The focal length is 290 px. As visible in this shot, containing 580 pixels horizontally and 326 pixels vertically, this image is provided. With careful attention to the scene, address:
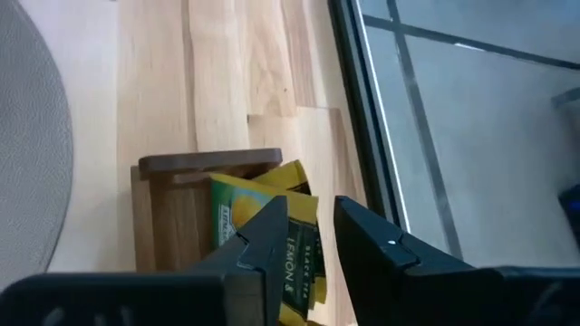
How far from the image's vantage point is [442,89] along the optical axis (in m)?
1.708

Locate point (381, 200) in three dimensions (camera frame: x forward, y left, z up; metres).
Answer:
(0.237, -0.074, -0.031)

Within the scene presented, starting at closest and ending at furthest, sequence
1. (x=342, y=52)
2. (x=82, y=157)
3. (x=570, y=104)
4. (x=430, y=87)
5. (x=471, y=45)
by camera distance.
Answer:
(x=82, y=157), (x=342, y=52), (x=430, y=87), (x=471, y=45), (x=570, y=104)

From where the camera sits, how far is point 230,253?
6.5 cm

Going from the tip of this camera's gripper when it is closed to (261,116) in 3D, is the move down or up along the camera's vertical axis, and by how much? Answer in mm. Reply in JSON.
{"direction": "up", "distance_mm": 54}

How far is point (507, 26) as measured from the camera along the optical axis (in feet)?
7.307

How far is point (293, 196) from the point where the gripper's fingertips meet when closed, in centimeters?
2.1

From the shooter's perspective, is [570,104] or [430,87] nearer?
[430,87]

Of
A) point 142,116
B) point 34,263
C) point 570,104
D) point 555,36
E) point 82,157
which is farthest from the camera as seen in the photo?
point 555,36

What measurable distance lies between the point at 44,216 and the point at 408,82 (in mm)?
1705

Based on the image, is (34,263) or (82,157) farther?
(82,157)

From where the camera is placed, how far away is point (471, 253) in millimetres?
1449

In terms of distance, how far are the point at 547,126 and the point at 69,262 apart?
2748 millimetres

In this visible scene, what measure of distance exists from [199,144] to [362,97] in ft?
0.468

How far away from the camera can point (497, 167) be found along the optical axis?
1.711 m

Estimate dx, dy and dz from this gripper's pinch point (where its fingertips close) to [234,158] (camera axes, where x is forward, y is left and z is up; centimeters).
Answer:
(3.8, 3.8, 2.0)

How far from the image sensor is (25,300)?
33 millimetres

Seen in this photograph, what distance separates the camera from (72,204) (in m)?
0.168

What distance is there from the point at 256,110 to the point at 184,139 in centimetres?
6.0

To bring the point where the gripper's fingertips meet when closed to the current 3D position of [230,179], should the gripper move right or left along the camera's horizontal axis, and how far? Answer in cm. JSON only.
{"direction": "left", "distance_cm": 4.1}

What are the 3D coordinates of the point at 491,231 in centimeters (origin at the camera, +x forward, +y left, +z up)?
(154.9, -107.7, -36.8)

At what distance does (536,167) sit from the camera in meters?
1.867

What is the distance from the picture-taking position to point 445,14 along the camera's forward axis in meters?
1.945

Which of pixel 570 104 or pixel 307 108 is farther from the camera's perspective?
pixel 570 104

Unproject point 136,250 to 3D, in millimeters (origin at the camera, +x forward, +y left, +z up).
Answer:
(135, 70, -41)

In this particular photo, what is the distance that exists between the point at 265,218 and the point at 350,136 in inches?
7.57

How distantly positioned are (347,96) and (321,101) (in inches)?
1.13
